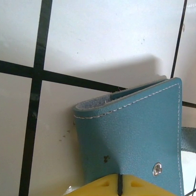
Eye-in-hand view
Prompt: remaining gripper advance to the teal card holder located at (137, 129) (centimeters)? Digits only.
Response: 1.2

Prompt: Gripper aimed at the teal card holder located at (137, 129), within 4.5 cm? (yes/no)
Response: yes

